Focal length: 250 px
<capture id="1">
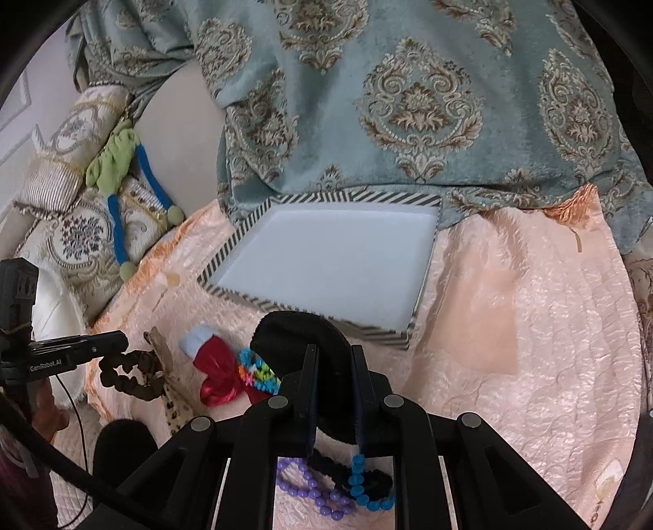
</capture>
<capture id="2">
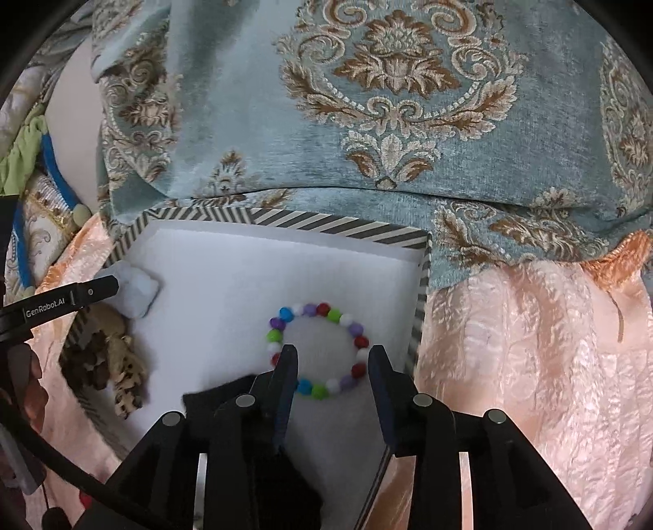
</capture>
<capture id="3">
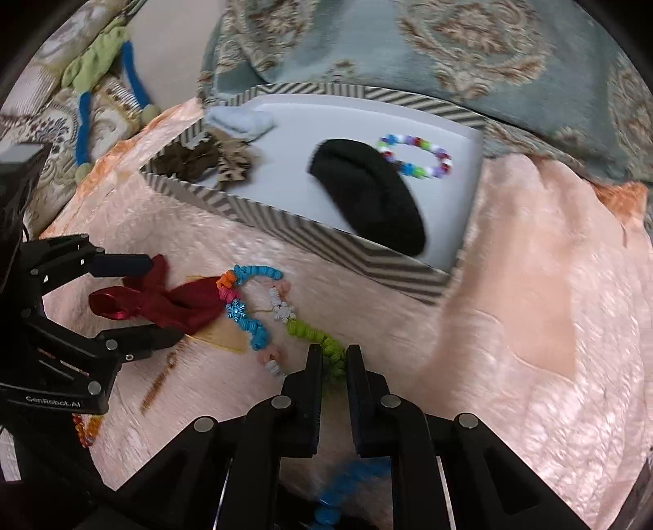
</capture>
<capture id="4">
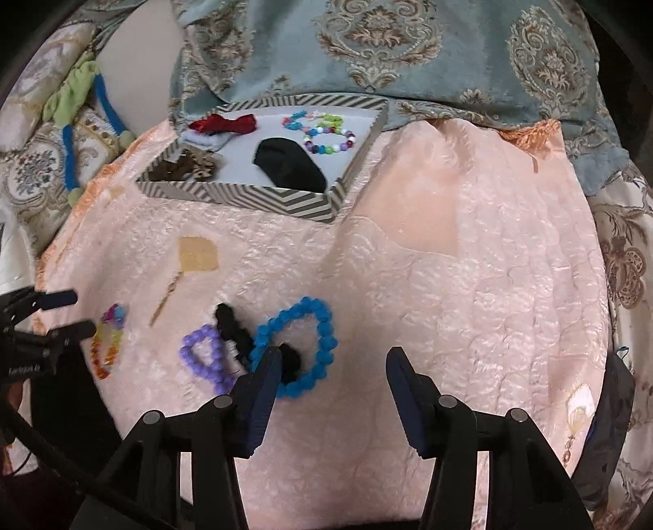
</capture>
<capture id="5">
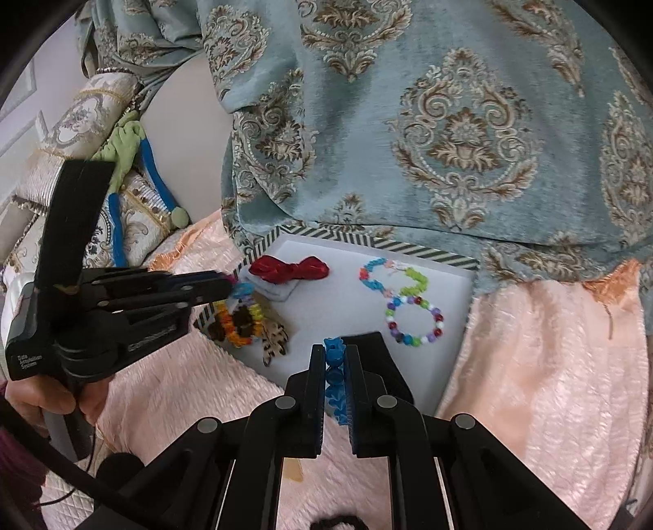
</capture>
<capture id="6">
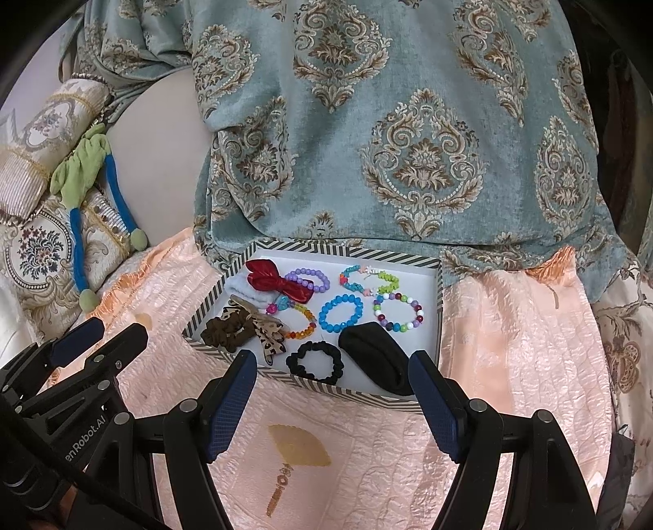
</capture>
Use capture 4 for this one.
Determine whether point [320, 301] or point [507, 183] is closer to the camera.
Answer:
Point [320, 301].
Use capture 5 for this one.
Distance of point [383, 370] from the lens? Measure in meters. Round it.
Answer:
Approximately 0.21 meters.
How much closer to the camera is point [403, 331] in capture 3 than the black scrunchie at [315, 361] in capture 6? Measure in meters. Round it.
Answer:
0.17 meters.
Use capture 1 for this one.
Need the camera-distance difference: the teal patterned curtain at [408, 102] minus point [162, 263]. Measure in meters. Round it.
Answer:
Approximately -0.22 meters.
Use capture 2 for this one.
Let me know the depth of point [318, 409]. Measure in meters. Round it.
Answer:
Approximately 0.14 meters.
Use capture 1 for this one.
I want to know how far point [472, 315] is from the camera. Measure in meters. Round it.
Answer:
Approximately 0.23 meters.
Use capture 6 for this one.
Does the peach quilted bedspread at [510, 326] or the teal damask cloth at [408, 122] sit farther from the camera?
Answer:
The teal damask cloth.
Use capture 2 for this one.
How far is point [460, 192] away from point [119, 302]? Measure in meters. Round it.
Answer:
Approximately 0.34 meters.
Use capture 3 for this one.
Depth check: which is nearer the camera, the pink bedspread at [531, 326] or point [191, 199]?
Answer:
The pink bedspread at [531, 326].
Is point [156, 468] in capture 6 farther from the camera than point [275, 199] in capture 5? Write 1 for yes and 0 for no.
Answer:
0
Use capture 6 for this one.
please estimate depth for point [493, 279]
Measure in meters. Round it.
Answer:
Approximately 0.34 meters.
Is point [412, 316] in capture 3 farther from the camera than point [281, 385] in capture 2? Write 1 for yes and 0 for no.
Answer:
1
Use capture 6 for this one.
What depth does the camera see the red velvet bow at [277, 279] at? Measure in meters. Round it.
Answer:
Approximately 0.36 meters.
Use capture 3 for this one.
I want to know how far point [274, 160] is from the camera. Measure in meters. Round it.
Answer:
Approximately 0.22 meters.
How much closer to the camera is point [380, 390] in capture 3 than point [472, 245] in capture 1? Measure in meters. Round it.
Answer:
0.19 meters.
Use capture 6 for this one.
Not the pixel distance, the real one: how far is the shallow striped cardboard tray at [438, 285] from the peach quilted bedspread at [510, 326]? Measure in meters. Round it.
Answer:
Approximately 0.12 meters.
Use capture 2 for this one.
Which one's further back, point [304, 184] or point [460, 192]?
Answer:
Point [304, 184].
